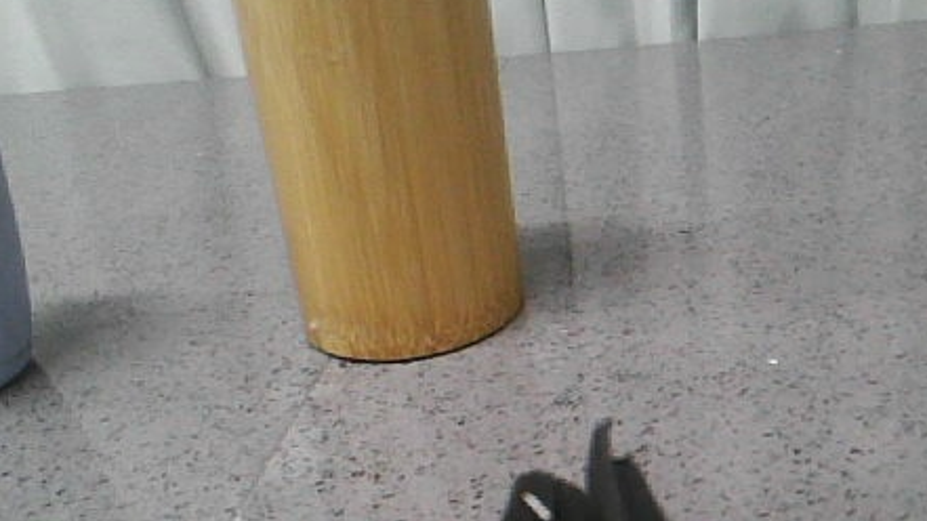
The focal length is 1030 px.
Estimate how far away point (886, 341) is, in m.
0.328
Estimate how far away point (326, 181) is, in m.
0.324
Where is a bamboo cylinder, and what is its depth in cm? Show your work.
Location: (368, 26)
Edge pixels: (271, 162), (504, 130)
Apparent size = sqrt((504 - 271)^2 + (162 - 130)^2) = 235 px
True size: about 7.6 cm
Distance = focal length * true size / apparent size = 1030 * 7.6 / 235 = 33.3 cm
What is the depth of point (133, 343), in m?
0.384
